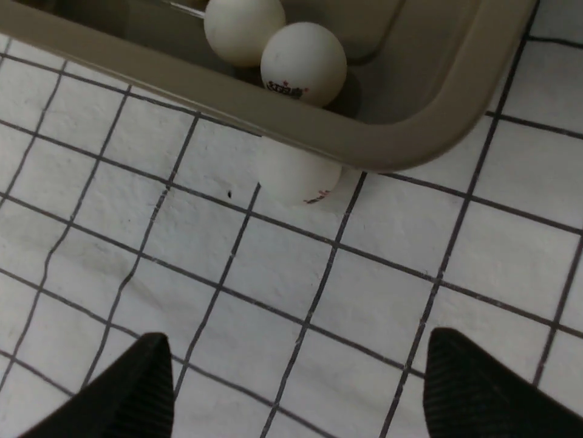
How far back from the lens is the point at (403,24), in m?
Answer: 0.276
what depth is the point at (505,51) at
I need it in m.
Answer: 0.164
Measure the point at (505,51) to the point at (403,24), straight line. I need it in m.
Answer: 0.121
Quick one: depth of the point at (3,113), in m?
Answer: 0.326
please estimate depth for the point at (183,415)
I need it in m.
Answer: 0.256
